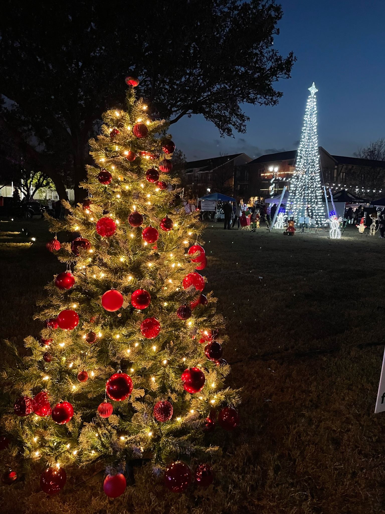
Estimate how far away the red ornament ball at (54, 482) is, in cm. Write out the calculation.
Edge pixels: (52, 467), (52, 494)
True size ~ 17.2 cm
Apparent size = 494 - 467 = 27 px
Focal length ~ 310 px
Depth = focal length * true size / apparent size = 310 * 17.2 / 27 = 197.5 cm
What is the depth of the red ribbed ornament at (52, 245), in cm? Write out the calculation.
Edge pixels: (48, 250), (59, 241)
True size ~ 12.2 cm
Apparent size = sqrt((59 - 48)**2 + (250 - 241)**2) = 14 px
Depth = focal length * true size / apparent size = 310 * 12.2 / 14 = 270.1 cm
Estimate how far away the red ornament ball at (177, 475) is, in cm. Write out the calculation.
Edge pixels: (177, 461), (177, 492)
True size ~ 19.7 cm
Apparent size = 492 - 461 = 31 px
Depth = focal length * true size / apparent size = 310 * 19.7 / 31 = 197.0 cm
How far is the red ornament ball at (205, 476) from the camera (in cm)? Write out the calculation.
Edge pixels: (203, 463), (203, 486)
True size ~ 15.3 cm
Apparent size = 486 - 463 = 23 px
Depth = focal length * true size / apparent size = 310 * 15.3 / 23 = 206.2 cm
